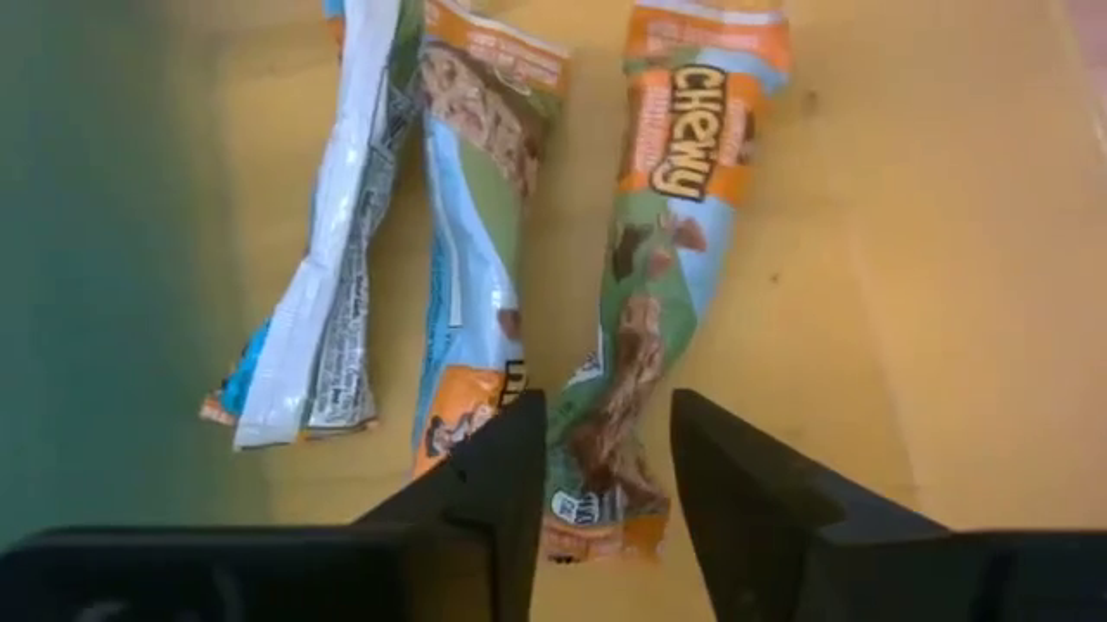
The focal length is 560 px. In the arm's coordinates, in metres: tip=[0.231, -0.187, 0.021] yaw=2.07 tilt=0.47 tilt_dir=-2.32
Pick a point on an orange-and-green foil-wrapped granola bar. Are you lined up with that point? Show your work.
Orange-and-green foil-wrapped granola bar: pixel (658, 294)
Where the gripper would land: (611, 409)
Offset right in the image ≈ 0.009 m
Offset up in the image ≈ 0.023 m
Image right, in the arm's axes = (cos(yaw), sin(yaw)) = (cos(2.07), sin(2.07)) = (-0.479, 0.878)
Image up, in the arm's axes = (-sin(yaw), cos(yaw)) = (-0.878, -0.479)
Move = offset right × image right + offset up × image up = 0.009 × (-0.479, 0.878) + 0.023 × (-0.878, -0.479) = (-0.025, -0.003) m
Target = tip + move = (0.231, -0.187) + (-0.025, -0.003) = (0.206, -0.190) m
Length of the move = √((-0.025)² + (-0.003)²) = 0.025 m
Lined up (within 0.02 m)? 0.025 ≥ 0.02, so no
